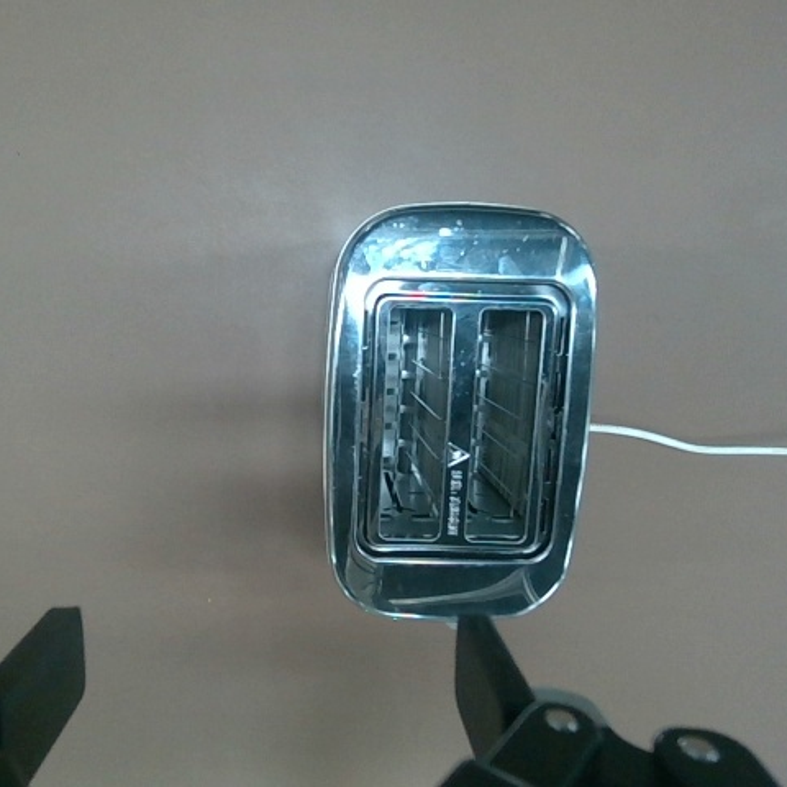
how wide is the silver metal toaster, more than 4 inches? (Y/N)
Y
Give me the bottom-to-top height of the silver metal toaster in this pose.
7.2 inches
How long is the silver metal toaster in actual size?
9.7 inches
